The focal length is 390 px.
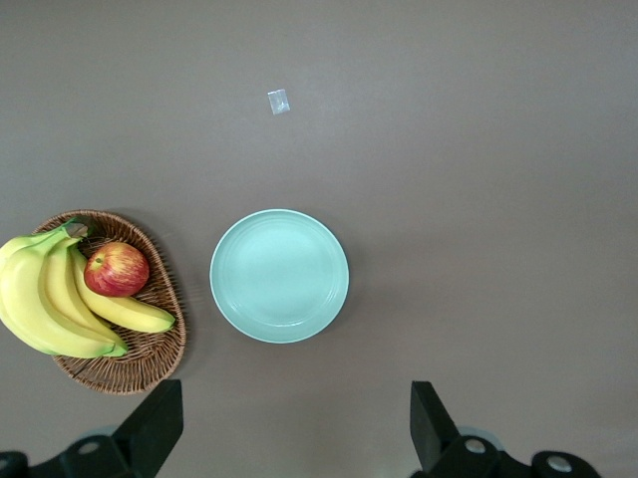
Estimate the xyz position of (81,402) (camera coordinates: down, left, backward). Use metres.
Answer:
(0.256, 0.386, -0.613)

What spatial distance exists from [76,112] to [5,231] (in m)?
0.207

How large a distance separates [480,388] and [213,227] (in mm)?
486

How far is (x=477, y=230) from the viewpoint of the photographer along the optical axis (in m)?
0.565

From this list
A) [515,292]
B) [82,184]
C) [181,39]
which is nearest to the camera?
[181,39]

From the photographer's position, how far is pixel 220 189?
0.551 meters

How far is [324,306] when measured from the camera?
0.571m

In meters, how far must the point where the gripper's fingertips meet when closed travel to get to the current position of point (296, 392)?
0.481

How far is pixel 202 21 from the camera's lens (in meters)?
0.509

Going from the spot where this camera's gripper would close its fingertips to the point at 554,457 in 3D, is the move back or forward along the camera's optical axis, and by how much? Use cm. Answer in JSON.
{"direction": "back", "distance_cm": 6.6}

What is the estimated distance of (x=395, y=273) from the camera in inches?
22.69

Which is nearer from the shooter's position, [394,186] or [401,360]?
[394,186]

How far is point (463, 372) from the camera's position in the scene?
1.992 feet

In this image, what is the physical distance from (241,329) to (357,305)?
0.175 m

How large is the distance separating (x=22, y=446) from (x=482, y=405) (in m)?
0.751

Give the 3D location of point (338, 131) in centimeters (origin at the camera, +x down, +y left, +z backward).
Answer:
(-15.5, -2.3, -53.7)

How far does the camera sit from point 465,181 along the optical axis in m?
0.552

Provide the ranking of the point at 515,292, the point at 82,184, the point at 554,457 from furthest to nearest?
1. the point at 515,292
2. the point at 82,184
3. the point at 554,457

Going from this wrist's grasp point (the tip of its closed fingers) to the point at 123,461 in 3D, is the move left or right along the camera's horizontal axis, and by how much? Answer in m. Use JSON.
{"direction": "left", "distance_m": 0.041}

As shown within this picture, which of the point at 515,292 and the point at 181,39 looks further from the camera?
the point at 515,292

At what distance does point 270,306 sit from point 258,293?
0.087 feet

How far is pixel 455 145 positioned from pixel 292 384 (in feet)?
1.428

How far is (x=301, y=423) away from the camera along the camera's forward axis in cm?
62.2

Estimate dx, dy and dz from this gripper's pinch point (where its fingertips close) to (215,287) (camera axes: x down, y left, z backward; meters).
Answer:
(0.001, 0.142, -0.390)

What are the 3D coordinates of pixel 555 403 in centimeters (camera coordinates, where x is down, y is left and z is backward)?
(26.0, -37.8, -61.9)

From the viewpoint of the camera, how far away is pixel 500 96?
20.86 inches
